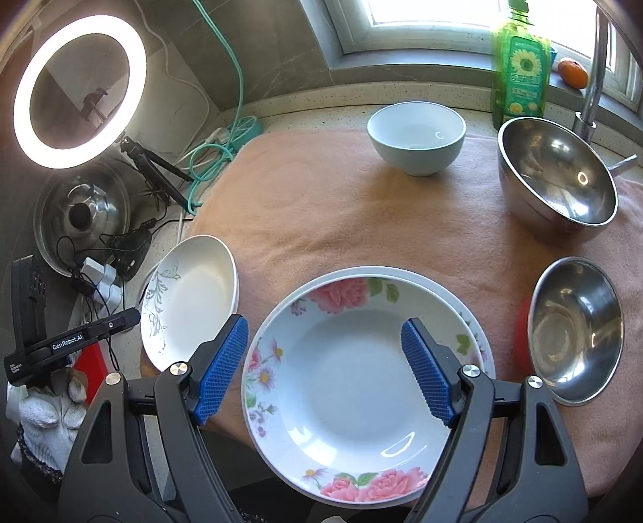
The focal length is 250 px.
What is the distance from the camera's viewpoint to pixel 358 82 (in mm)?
387

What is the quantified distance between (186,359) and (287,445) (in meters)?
0.165

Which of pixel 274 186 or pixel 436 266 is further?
pixel 274 186

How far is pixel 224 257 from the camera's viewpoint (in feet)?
0.872

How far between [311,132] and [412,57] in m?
0.253

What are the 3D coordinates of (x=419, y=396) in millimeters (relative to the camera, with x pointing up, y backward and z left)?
(-101, -150, -70)

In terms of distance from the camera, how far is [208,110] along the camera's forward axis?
0.528 meters

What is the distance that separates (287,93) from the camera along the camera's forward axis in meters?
0.460

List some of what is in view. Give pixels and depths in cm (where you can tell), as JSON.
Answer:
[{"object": "bottle", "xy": [521, 68]}, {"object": "ceramic bowl", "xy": [416, 136], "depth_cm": 25.0}, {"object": "desk", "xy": [157, 245], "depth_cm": 42.6}, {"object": "towel", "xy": [330, 208], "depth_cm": 27.0}, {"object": "bigger steel bowl", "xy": [559, 176]}, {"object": "small steel bowl", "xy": [579, 334]}]

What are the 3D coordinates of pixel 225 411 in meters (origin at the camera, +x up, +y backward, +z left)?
(-0.157, -0.203, 0.098)

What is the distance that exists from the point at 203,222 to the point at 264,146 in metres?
0.161

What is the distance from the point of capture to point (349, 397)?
0.544 ft

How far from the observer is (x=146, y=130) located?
397 mm

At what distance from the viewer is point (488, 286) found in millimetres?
178

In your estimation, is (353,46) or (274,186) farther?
(353,46)

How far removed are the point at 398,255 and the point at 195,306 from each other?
0.238 metres

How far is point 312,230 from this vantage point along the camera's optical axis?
264 millimetres

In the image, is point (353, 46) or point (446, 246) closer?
point (446, 246)
